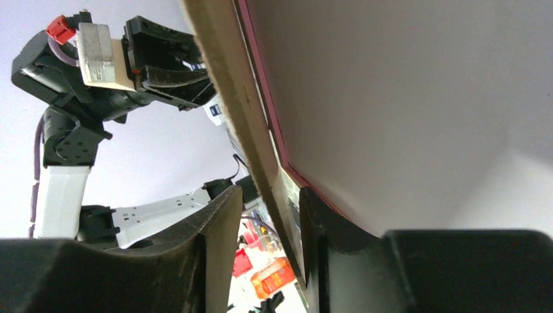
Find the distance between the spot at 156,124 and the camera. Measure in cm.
around 83.8 cm

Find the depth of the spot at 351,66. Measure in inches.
around 7.6 in

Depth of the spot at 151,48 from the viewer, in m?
around 0.326 m

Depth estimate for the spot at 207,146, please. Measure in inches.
around 36.8 in

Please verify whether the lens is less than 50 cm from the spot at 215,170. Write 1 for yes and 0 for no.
0

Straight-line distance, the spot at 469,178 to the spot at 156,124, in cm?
around 84.3 cm

